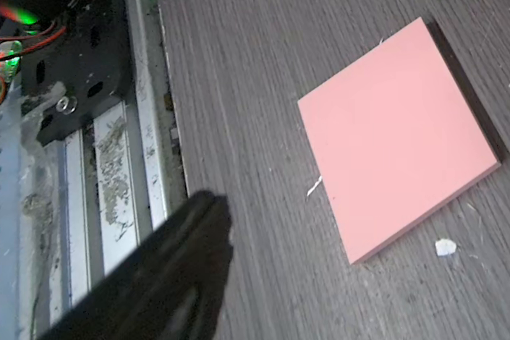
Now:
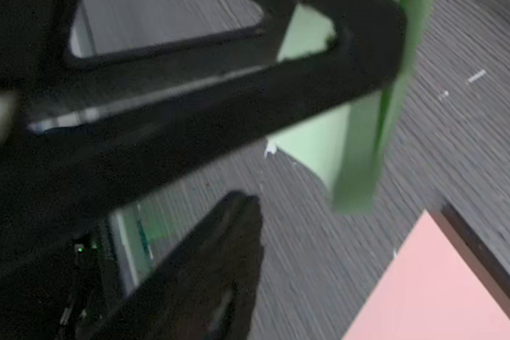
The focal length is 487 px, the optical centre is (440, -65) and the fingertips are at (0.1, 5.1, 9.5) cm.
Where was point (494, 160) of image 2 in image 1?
[480, 4]
